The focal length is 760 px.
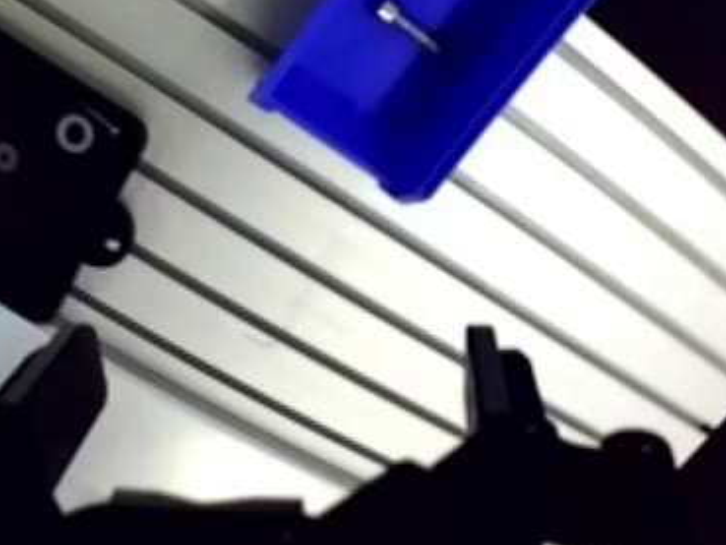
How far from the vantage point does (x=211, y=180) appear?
444mm

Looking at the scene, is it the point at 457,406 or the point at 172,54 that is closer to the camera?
the point at 172,54

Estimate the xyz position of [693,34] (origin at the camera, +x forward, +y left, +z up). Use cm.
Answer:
(125.9, -61.2, 44.4)

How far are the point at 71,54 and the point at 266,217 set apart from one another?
0.510ft

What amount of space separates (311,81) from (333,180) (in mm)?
63

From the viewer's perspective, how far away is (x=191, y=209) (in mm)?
452

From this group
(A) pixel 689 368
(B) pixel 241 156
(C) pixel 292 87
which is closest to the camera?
(C) pixel 292 87

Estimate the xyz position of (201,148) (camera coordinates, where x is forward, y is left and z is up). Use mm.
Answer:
(436, 96, 73)

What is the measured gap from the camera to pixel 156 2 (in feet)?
1.307

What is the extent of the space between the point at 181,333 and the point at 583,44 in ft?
1.021

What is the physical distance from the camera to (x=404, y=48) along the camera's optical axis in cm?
41.5

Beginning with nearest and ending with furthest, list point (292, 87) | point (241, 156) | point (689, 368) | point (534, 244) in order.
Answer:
point (292, 87) < point (241, 156) < point (534, 244) < point (689, 368)

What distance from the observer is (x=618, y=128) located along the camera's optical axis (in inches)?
17.29

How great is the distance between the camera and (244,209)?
1.485ft

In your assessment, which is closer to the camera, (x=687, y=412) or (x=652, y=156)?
(x=652, y=156)

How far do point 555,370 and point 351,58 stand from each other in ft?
0.838

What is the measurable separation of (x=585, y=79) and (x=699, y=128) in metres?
0.087

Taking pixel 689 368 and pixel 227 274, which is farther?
pixel 689 368

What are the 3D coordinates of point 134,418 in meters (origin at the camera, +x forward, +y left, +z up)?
(0.500, 0.159, -0.101)

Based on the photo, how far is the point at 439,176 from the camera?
37.3 cm

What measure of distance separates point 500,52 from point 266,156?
15.1 centimetres

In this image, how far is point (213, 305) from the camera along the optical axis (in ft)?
1.573

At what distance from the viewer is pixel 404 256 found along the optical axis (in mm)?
470
